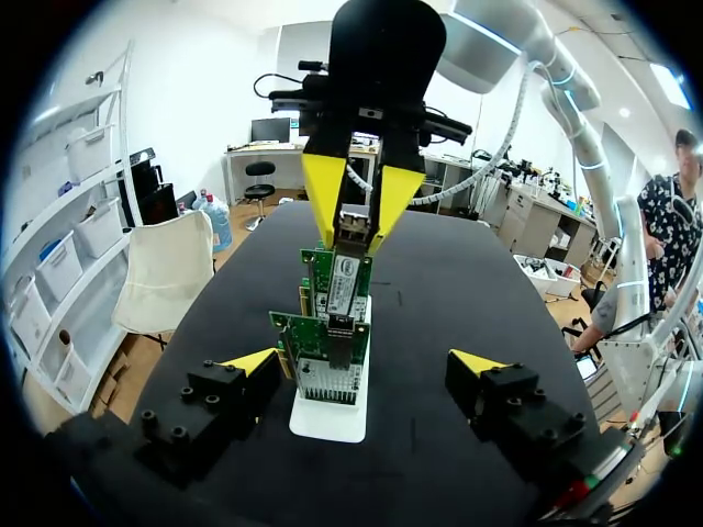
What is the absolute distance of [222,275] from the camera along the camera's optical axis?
0.386m

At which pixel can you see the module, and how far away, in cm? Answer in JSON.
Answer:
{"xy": [354, 227], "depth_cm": 12.1}

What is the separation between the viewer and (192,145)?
161.0 cm

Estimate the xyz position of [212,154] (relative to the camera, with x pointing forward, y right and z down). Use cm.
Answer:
(195.5, -167.3, -128.1)

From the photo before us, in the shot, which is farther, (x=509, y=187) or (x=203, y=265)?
(x=509, y=187)

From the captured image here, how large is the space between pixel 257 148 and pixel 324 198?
272.5 centimetres

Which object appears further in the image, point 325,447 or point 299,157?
point 299,157

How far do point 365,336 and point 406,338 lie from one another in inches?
7.45

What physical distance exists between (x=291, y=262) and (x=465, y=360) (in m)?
0.398

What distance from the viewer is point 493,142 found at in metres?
2.335

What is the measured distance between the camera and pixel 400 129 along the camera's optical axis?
0.145m

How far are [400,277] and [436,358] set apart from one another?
182 millimetres

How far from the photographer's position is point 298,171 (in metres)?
2.798

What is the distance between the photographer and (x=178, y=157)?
1475 mm

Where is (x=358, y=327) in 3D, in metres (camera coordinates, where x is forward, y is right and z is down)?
(0.140, -0.002, 0.037)

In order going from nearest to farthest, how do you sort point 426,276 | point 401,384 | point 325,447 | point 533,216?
point 325,447
point 401,384
point 426,276
point 533,216

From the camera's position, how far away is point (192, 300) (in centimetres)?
88.1

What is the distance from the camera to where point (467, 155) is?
2.501 metres
